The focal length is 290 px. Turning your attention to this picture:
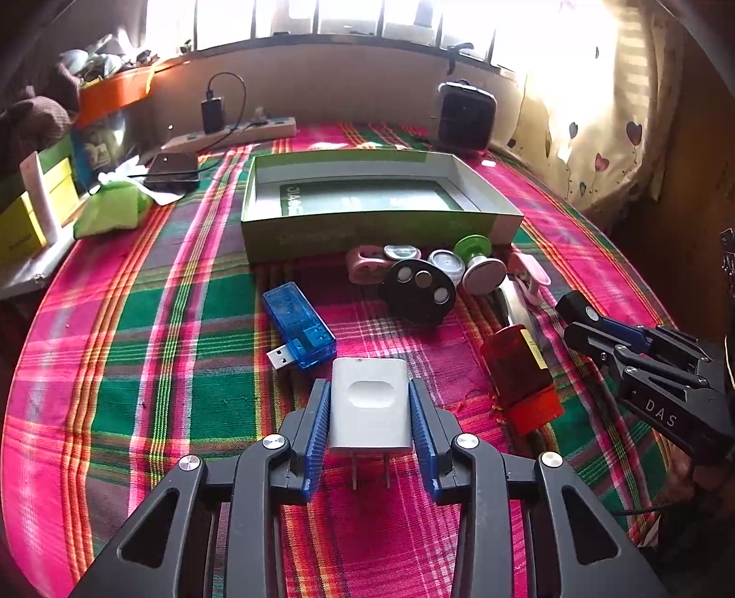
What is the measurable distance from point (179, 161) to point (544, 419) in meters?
0.486

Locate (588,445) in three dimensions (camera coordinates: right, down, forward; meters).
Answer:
(0.138, 0.088, 0.120)

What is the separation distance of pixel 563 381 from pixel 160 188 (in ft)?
1.402

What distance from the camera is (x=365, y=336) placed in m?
0.164

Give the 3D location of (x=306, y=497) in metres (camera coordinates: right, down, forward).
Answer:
(-0.016, 0.051, 0.060)

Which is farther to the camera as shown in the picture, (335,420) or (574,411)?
(574,411)

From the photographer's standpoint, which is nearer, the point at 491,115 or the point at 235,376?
the point at 235,376

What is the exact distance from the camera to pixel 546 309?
198mm

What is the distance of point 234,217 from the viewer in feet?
0.785

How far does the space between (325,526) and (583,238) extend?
42.2cm

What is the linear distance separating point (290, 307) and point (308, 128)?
48.8 cm

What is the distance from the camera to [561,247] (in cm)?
27.2

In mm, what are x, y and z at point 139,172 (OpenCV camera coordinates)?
(-287, -165, 249)

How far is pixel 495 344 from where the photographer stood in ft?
0.456

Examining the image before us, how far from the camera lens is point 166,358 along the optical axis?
13.7 cm

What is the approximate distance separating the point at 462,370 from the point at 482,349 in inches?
0.68

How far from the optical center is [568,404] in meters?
0.140

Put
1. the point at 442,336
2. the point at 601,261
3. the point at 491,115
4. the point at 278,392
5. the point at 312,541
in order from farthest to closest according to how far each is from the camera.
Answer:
the point at 491,115 → the point at 601,261 → the point at 442,336 → the point at 278,392 → the point at 312,541

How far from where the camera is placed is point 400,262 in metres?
0.180

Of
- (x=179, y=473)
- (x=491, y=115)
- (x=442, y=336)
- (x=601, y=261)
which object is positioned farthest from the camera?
(x=491, y=115)

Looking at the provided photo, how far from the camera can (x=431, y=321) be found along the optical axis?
16.5 centimetres

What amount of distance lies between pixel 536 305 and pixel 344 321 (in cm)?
14.6

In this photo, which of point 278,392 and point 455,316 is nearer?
point 278,392
